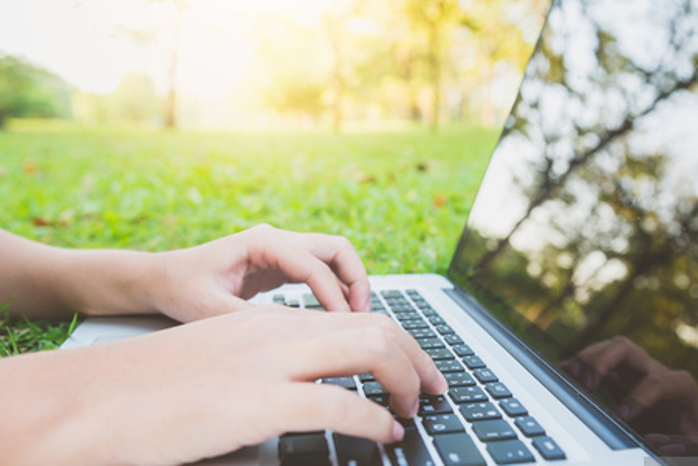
Checking: how far is the laptop keyboard from my camera right now? No need to be exact.
Around 29 centimetres.
